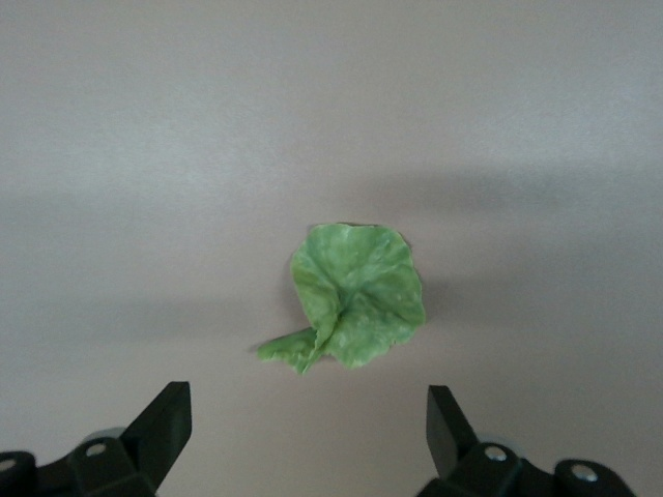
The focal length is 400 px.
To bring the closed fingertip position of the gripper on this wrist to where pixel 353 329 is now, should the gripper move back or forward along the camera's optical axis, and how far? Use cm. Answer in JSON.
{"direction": "forward", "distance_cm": 13.7}

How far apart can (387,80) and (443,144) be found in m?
0.062

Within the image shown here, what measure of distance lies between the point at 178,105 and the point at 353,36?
137 mm

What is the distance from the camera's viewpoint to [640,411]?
13.32 inches

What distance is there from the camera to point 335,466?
34.7 centimetres

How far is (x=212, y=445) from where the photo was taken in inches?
13.52

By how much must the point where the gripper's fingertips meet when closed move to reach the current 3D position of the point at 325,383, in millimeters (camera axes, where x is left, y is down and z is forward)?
(-3, 47, 170)

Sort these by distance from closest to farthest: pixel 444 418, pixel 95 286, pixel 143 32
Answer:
pixel 444 418 < pixel 143 32 < pixel 95 286

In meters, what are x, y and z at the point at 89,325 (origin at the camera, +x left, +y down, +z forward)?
(0.200, 0.059, 0.324)

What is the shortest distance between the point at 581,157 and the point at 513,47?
0.097m

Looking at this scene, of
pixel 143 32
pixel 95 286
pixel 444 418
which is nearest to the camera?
pixel 444 418

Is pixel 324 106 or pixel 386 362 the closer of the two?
pixel 324 106

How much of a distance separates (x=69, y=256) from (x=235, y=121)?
0.169 meters

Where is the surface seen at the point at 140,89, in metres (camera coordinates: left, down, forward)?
(0.143, -0.120, 0.292)

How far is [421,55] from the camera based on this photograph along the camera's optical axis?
288 mm

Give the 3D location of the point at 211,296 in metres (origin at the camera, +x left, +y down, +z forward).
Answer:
(0.098, 0.035, 0.320)

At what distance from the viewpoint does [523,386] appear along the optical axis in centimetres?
33.4

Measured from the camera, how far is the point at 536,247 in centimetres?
31.3

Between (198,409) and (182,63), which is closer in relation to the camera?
(182,63)

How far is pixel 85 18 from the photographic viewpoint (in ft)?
0.931

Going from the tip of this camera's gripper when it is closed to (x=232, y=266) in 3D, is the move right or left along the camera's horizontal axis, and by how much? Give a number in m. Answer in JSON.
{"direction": "left", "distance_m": 0.070}

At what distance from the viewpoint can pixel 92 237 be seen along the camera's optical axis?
0.311m

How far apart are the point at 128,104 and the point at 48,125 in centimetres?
6.4

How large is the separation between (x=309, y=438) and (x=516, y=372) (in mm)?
183

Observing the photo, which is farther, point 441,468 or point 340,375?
point 340,375

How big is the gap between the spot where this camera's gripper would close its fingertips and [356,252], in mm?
148

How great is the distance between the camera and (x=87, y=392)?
335mm
